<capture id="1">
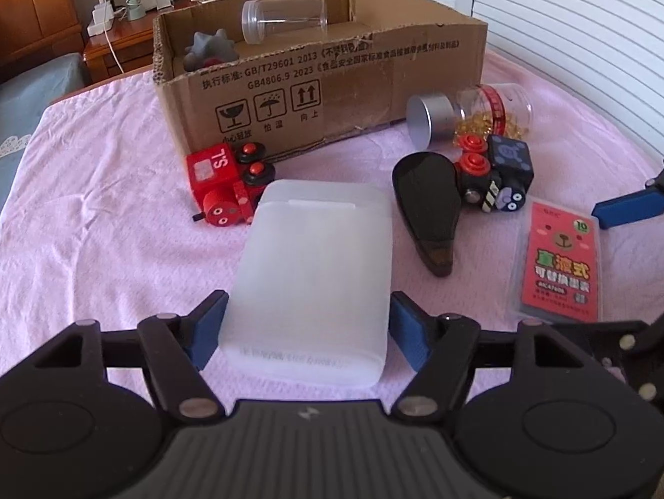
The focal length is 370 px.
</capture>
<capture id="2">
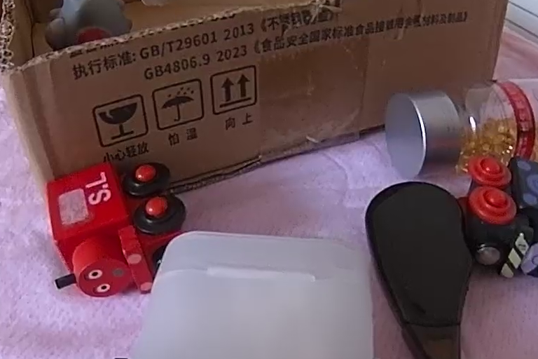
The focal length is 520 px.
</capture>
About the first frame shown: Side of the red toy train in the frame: left.
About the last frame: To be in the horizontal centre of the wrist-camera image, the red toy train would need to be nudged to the right.
